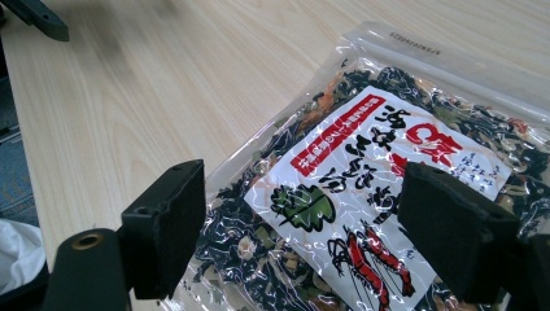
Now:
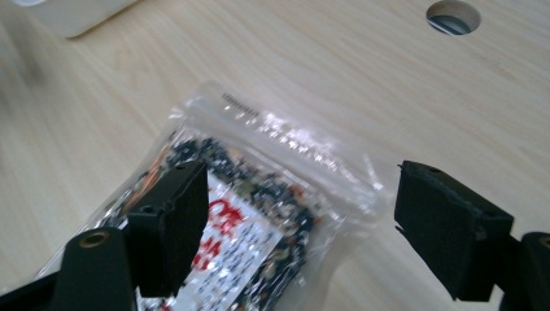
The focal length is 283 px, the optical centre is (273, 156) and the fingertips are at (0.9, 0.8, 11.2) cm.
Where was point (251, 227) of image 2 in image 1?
[471, 156]
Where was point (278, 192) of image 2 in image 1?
[493, 124]
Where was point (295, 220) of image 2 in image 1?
[521, 157]
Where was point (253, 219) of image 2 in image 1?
[472, 148]
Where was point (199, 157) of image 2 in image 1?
[381, 84]
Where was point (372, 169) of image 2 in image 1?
out of view
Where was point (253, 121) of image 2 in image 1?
[435, 58]
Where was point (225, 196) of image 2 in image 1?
[429, 121]
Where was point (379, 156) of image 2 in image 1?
out of view
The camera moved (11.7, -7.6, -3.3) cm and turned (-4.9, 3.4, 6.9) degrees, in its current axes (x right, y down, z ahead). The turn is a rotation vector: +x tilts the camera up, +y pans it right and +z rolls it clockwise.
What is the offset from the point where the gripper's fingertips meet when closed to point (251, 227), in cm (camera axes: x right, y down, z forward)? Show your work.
Match in image 1: (471, 156)
Lens distortion: small
Without the rotation = (471, 156) rotated by (4.9, -3.4, -6.9) degrees = (445, 110)
Shift in x = 445 - 251 = 194 px
Pixels from centre = 445 - 273 = 172 px
Depth = (focal length × move right - pixels from centre × move ahead) / shift = (283 × 11.7 - 172 × (-3.3)) / 194 = (3311.1 - (-567.6)) / 194 = 3878.7 / 194 = 20.0 cm
Right of the camera = (x - centre x) × depth / focal length = (251 - 273) × 20.0 / 283 = -1.6 cm
Down from the camera = (y - centre y) × depth / focal length = (227 - 156) × 20.0 / 283 = 5.0 cm
From the fingertips = (right, down, depth) - fingertips = (-1.6, 5.0, 20.0) - (0.9, 0.8, 11.2) = (-2.5, 4.2, 8.8) cm
Between the fingers? no
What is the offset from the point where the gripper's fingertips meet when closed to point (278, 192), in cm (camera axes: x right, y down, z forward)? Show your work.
Match in image 1: (493, 124)
Lens distortion: small
Without the rotation = (493, 124) rotated by (4.9, -3.4, -6.9) degrees = (464, 76)
Shift in x = 464 - 278 = 186 px
Pixels from centre = 464 - 273 = 191 px
Depth = (focal length × move right - pixels from centre × move ahead) / shift = (283 × 11.7 - 191 × (-3.3)) / 186 = (3311.1 - (-630.3)) / 186 = 3941.4 / 186 = 21.2 cm
Right of the camera = (x - centre x) × depth / focal length = (278 - 273) × 21.2 / 283 = 0.4 cm
Down from the camera = (y - centre y) × depth / focal length = (192 - 156) × 21.2 / 283 = 2.7 cm
From the fingertips = (right, down, depth) - fingertips = (0.4, 2.7, 21.2) - (0.9, 0.8, 11.2) = (-0.5, 1.9, 10.0) cm
Between the fingers? no
